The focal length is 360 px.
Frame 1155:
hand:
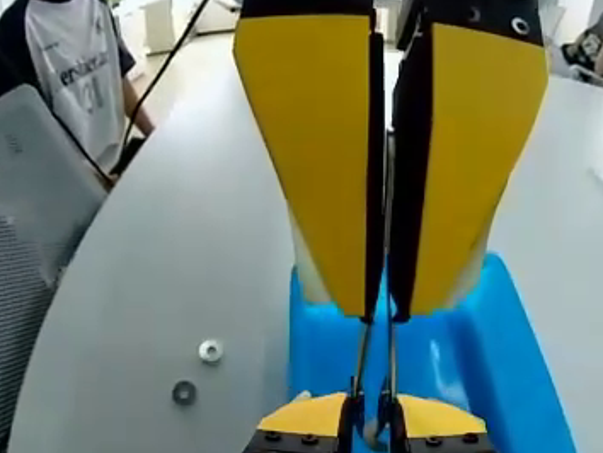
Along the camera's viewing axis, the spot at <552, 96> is 21 in out.
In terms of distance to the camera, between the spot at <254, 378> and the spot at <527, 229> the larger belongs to the spot at <527, 229>.
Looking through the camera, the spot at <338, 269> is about 2 in away.
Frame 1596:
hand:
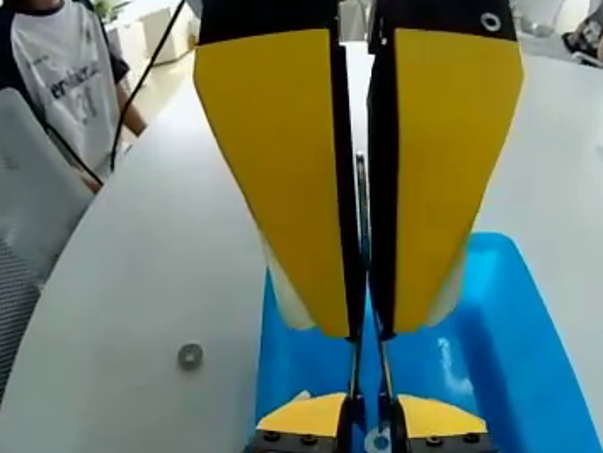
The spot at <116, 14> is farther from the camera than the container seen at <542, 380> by 111 in.
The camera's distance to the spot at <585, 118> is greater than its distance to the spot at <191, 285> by 6 in.
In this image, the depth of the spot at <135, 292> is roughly 9 in.
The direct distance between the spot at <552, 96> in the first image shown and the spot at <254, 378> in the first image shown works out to 28 in.
